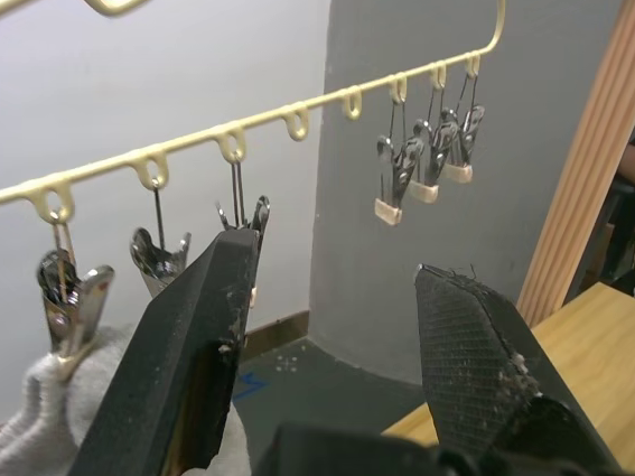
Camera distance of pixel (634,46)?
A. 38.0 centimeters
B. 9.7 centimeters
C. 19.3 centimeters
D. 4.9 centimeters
A
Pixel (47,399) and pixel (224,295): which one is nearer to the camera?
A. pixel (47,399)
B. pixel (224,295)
B
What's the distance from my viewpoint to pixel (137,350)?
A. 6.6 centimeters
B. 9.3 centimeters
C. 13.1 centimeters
A
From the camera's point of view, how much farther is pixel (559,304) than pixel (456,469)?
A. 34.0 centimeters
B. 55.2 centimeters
B
